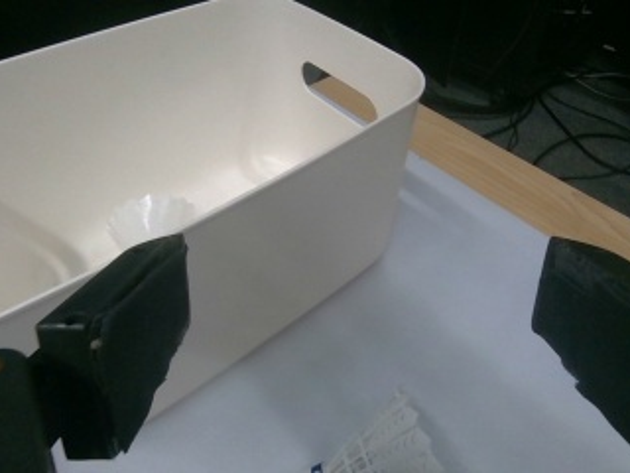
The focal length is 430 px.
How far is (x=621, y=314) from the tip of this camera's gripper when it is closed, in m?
0.06

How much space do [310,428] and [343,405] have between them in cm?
2.5

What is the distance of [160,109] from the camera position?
0.33 metres

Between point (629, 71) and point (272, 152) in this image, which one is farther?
point (629, 71)

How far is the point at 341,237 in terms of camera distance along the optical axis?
0.26 m

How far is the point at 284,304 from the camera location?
0.26m

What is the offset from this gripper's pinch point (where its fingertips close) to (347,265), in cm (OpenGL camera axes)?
(1.2, -1.3, -17.6)

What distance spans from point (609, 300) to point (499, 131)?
1.60m

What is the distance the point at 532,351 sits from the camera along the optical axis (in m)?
0.28

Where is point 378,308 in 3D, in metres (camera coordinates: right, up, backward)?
(0.046, -0.051, -0.307)

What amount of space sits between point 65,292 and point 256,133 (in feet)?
0.87

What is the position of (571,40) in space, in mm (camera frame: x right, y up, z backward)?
(944, 720, -1551)

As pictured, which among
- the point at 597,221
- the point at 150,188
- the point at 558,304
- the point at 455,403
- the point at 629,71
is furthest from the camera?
the point at 629,71

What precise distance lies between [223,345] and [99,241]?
16.7cm

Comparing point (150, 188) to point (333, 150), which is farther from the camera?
point (150, 188)

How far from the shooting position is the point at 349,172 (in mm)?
213

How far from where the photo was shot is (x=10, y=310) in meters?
0.14

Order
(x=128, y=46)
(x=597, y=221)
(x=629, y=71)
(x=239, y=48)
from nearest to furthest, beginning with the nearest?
(x=128, y=46) → (x=239, y=48) → (x=597, y=221) → (x=629, y=71)

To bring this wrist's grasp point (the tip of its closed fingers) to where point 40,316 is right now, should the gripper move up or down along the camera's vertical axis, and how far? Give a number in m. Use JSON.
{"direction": "down", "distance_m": 0.021}

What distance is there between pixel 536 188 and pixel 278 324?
29.7 centimetres

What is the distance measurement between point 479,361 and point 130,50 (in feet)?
1.02

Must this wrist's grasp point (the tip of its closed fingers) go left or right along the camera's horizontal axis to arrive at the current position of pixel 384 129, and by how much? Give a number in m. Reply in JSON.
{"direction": "right", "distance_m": 0.025}

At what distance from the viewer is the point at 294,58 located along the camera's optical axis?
32.7cm

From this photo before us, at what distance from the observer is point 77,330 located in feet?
0.20

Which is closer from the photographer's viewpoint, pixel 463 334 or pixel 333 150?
pixel 333 150

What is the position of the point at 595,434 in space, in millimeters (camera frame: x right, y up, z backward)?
(165, -117, -249)

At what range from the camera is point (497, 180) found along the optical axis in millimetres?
425
